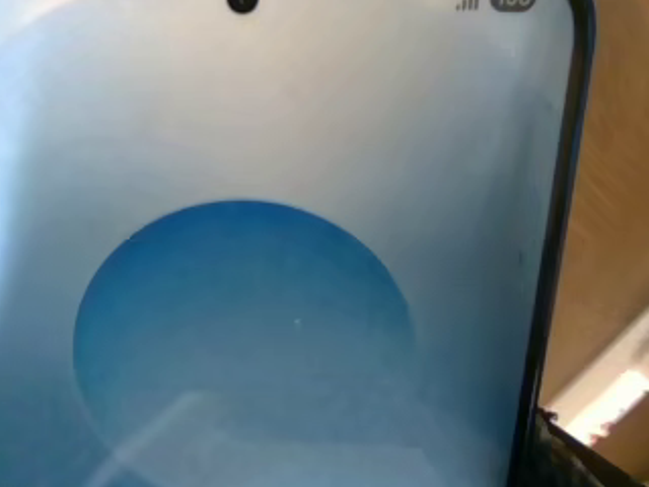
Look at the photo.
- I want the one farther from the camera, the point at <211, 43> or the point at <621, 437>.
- The point at <621, 437>
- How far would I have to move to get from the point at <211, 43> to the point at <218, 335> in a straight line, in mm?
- Approximately 35 millimetres
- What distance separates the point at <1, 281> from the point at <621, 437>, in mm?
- Approximately 710 millimetres
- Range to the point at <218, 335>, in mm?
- Approximately 81 millimetres
